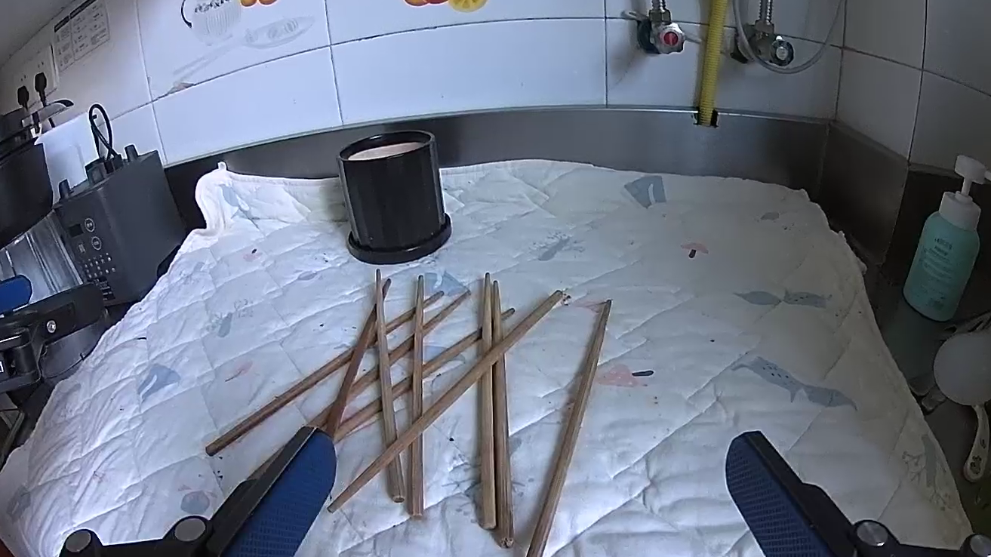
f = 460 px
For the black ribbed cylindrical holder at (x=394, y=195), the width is ten centimetres.
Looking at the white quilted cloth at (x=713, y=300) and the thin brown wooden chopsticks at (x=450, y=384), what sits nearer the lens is the thin brown wooden chopsticks.
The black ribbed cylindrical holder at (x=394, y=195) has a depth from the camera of forty-two centimetres.
